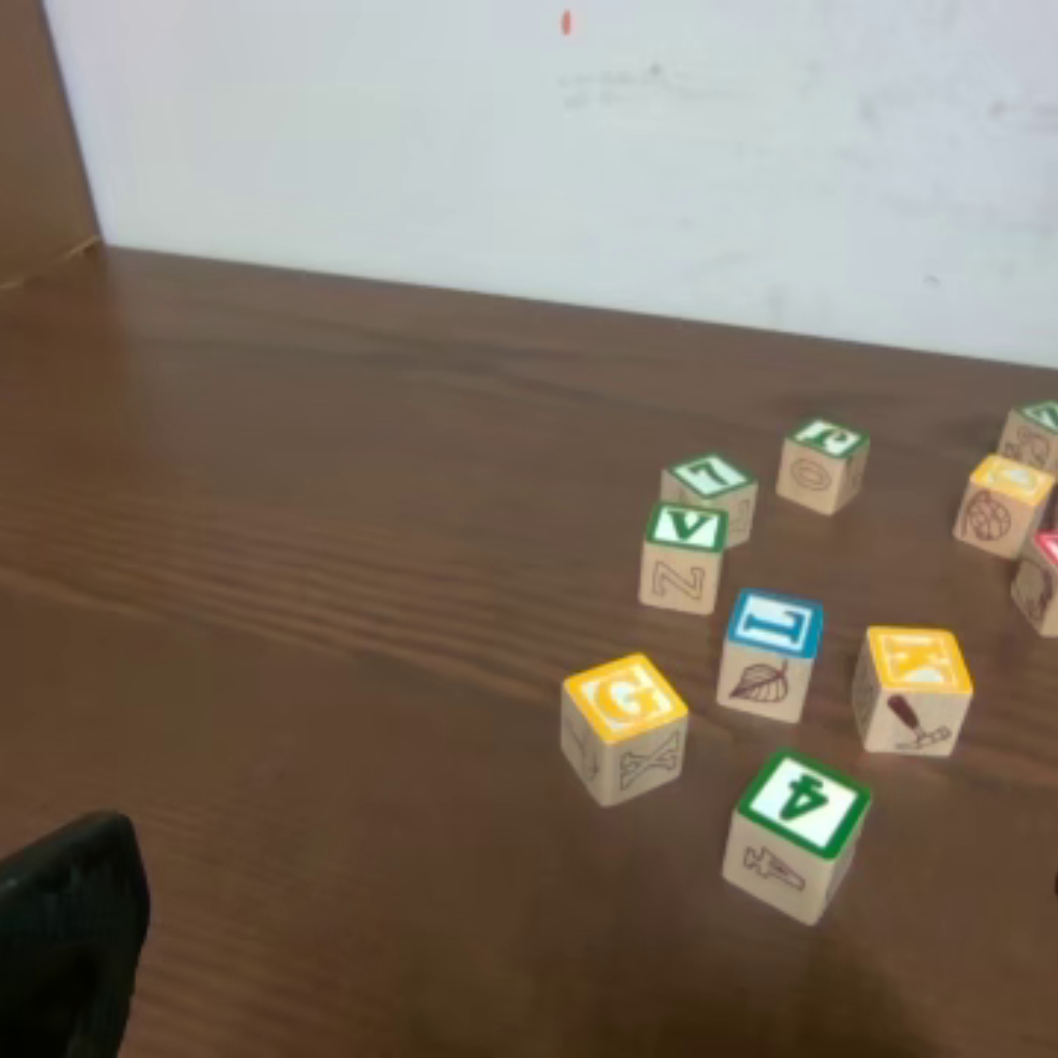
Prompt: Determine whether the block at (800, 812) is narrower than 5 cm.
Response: yes

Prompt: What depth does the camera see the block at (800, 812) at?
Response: 26.3 cm

